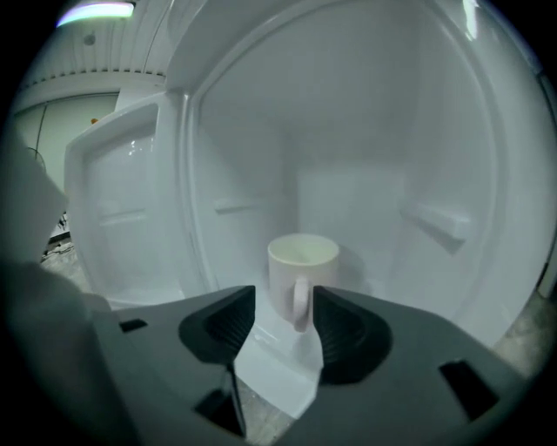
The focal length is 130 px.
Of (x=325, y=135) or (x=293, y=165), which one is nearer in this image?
(x=325, y=135)

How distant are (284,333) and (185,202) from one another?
0.215m

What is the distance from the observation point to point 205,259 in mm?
158

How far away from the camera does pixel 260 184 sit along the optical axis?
0.643ft

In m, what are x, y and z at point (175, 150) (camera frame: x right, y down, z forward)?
(-0.134, -0.090, 0.123)

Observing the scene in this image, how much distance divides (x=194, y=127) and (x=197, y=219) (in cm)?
11.3

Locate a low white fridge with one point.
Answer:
(435,131)

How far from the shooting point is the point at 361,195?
6.70 inches

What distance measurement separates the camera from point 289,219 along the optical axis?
23.3 cm

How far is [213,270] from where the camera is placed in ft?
0.534

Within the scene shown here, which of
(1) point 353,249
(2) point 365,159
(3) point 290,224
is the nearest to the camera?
(2) point 365,159

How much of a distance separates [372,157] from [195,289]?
328mm

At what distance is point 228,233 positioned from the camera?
0.565ft

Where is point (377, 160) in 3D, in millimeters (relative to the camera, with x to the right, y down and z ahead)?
(129, -85, 147)

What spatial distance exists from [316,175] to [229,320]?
0.693 feet

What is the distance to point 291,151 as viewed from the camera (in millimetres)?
210

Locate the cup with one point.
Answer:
(301, 260)

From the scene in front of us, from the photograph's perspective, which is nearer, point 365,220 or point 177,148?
point 177,148

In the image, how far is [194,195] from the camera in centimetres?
13.9
